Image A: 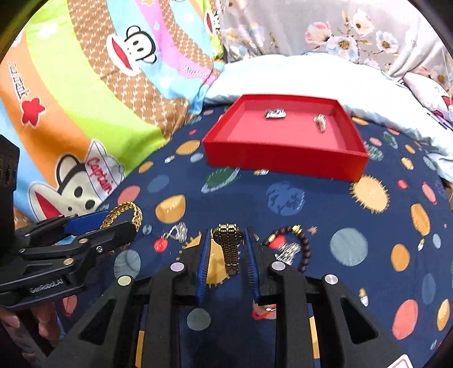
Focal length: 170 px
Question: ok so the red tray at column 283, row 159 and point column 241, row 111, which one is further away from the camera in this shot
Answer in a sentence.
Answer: Between the red tray at column 283, row 159 and point column 241, row 111, the one lying at greater depth is point column 241, row 111.

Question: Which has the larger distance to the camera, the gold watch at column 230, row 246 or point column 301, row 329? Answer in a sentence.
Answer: Of the gold watch at column 230, row 246 and point column 301, row 329, the camera is farther from the gold watch at column 230, row 246.

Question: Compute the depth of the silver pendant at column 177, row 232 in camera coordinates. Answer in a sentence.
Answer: Relative to the camera, the silver pendant at column 177, row 232 sits at a depth of 0.209 meters.

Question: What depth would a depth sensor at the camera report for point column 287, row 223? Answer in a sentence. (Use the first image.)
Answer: The estimated depth of point column 287, row 223 from the camera is 0.192 meters.

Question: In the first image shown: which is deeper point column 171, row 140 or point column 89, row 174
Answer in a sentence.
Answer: Comparing point column 171, row 140 with point column 89, row 174, the object at greater depth is point column 171, row 140.

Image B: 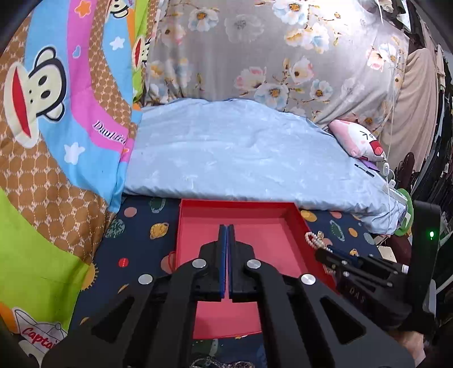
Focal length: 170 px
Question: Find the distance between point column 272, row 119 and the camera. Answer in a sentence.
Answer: The camera is separated from point column 272, row 119 by 0.933 meters.

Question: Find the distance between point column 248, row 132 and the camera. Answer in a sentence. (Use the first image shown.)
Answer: Measured from the camera, point column 248, row 132 is 0.342 meters away.

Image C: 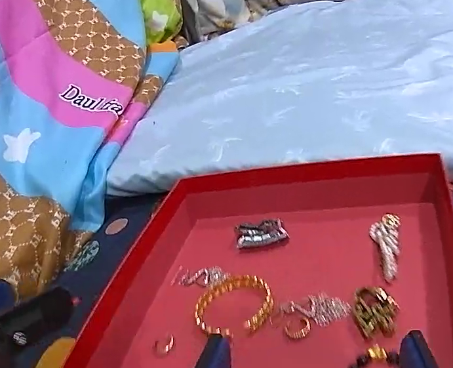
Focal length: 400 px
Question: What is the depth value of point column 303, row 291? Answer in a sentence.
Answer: The camera depth at point column 303, row 291 is 0.282 meters.

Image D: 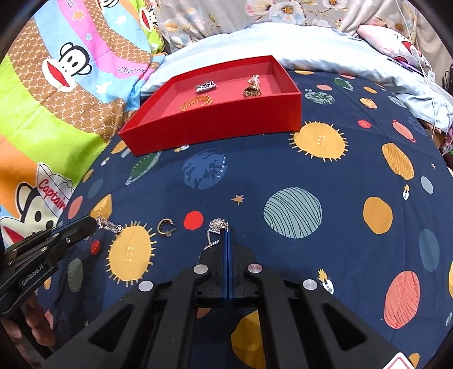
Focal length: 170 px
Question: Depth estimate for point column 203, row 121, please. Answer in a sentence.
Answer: Point column 203, row 121 lies at roughly 0.187 meters from the camera.

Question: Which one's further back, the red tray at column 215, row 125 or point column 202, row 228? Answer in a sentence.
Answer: Of the pair the red tray at column 215, row 125 and point column 202, row 228, the one farther out is the red tray at column 215, row 125.

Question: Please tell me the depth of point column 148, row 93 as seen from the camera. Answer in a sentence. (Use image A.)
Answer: The camera depth at point column 148, row 93 is 0.398 meters.

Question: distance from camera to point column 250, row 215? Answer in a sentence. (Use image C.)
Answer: From where the picture was taken, point column 250, row 215 is about 0.380 meters away.

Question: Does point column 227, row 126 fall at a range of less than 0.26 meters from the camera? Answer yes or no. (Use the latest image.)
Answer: yes

